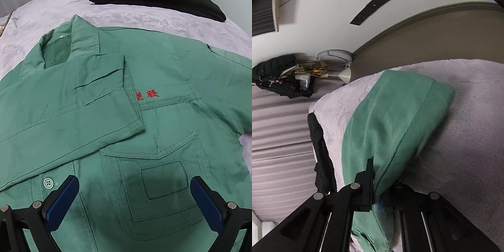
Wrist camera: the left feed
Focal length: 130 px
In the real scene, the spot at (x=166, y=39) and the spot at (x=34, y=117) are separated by 28.2 cm, point to point.
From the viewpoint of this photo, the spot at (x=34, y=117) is 18.3 cm away.
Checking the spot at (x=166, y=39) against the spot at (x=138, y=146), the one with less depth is the spot at (x=138, y=146).
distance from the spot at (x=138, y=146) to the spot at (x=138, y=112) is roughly 4.6 cm
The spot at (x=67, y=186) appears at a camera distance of 8.8 cm.
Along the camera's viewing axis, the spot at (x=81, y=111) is 18.2 cm out.
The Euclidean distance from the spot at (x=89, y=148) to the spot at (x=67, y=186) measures 7.5 cm.
